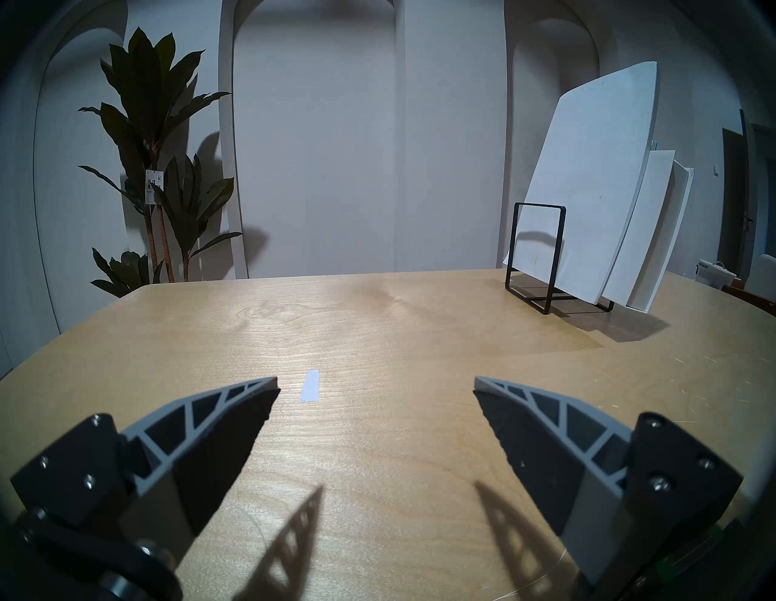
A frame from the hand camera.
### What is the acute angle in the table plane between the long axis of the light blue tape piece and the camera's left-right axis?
around 78 degrees

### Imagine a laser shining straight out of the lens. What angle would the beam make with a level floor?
around 20 degrees

